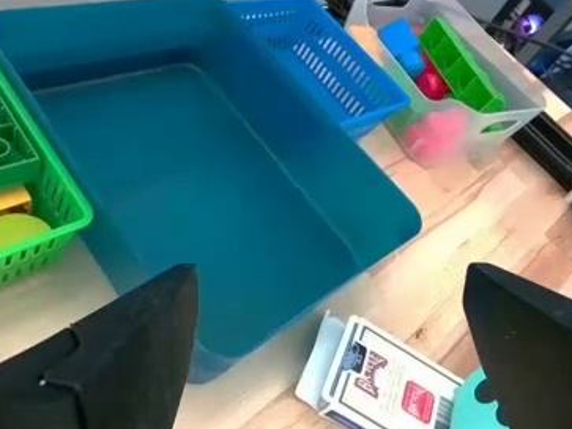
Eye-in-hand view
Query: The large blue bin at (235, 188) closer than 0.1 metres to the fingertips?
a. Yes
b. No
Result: b.
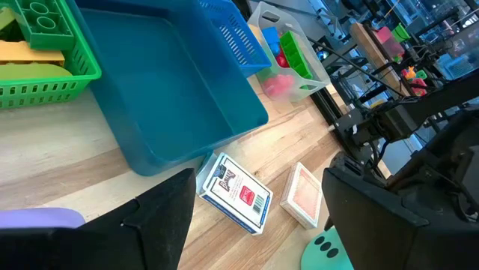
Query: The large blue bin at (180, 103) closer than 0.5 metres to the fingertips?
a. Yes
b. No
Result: a.
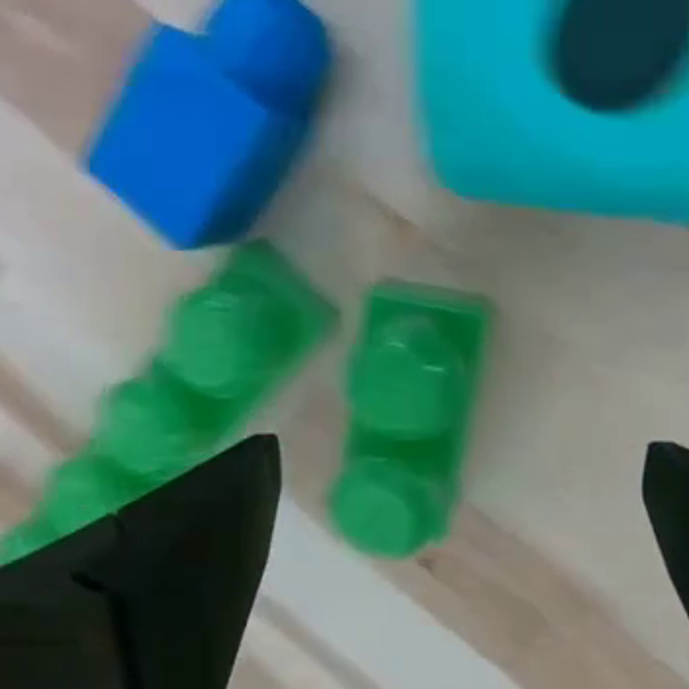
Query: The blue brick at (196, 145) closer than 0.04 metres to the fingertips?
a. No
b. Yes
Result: a.
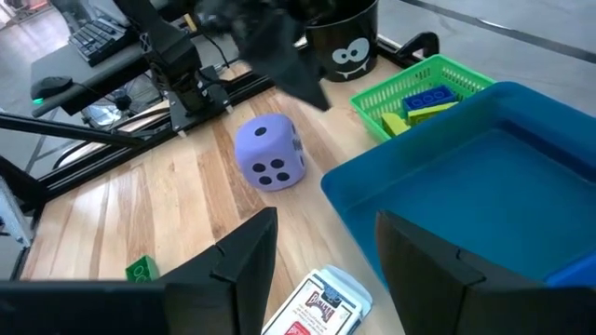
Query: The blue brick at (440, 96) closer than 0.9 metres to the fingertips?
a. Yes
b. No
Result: a.
